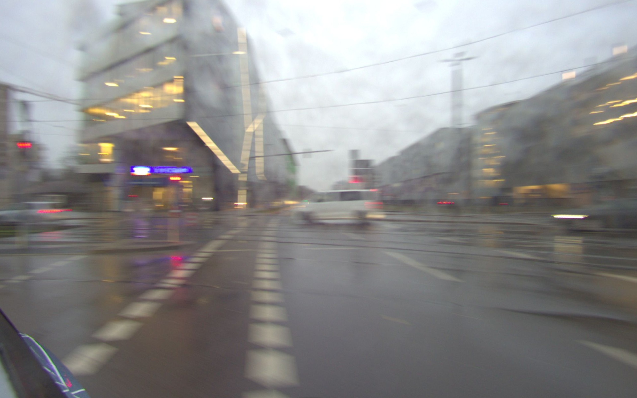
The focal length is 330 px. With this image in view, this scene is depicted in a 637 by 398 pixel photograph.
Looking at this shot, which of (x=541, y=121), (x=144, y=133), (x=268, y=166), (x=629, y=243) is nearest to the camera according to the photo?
(x=629, y=243)

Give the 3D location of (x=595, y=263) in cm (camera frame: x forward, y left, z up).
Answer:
(691, -589, -133)

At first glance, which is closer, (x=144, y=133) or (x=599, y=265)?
(x=599, y=265)

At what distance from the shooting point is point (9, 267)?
736cm

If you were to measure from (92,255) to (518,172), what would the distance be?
8775cm

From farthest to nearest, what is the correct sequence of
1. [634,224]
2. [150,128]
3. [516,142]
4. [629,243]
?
[516,142]
[150,128]
[634,224]
[629,243]

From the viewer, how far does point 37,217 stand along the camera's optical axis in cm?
2054

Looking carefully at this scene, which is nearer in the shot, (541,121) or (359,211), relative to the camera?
(359,211)

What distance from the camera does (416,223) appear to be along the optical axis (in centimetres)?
1955

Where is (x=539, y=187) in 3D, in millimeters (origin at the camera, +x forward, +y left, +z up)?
(78422, -53553, 2443)

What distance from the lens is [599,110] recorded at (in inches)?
2141

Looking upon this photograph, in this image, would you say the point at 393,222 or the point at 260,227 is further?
the point at 393,222

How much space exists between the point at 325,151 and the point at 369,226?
13146mm

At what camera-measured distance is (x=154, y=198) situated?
39196mm

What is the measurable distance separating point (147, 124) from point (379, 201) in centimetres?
2512

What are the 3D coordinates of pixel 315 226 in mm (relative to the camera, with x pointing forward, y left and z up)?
(18866, -98, -1561)

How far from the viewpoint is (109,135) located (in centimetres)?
3599

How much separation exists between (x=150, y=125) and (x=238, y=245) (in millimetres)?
26348

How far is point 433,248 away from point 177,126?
92.3 ft

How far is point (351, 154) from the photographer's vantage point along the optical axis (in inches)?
1259

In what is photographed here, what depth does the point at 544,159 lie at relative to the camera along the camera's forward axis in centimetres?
6711

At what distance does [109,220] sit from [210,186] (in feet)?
63.2

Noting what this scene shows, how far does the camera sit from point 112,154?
37.1 metres
